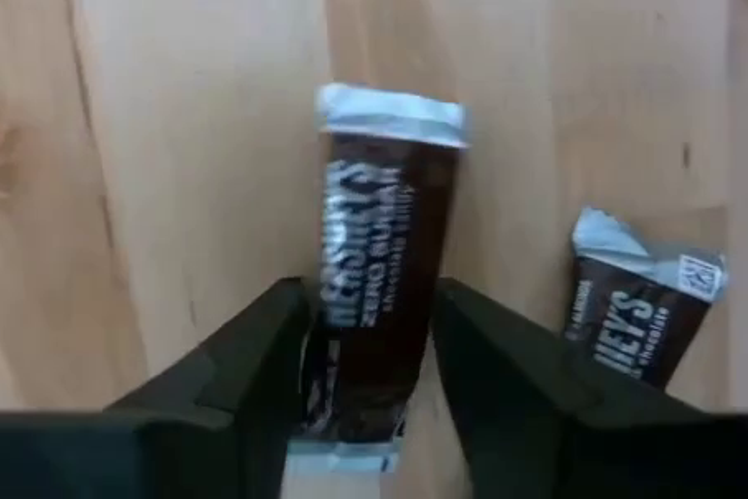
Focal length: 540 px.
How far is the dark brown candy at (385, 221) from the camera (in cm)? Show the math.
True span ~ 6.3 cm
Edges: (373, 443), (393, 93)
Span in the image = sqrt((393 - 373)**2 + (443 - 93)**2) = 351 px
Distance = focal length * true span / span in the image = 540 * 6.3 / 351 = 9.7 cm
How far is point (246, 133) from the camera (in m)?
0.096
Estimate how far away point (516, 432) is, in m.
0.070
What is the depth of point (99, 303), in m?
0.096
